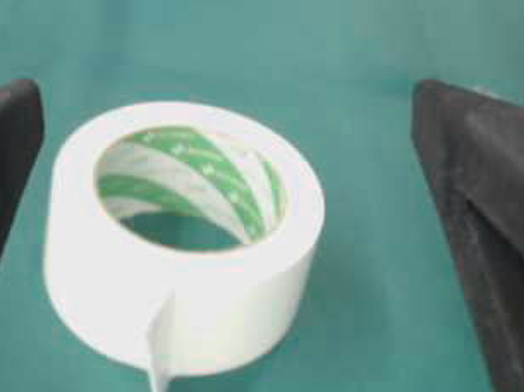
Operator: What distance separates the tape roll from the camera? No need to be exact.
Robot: 449 mm
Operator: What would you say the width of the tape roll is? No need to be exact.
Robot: 132 mm
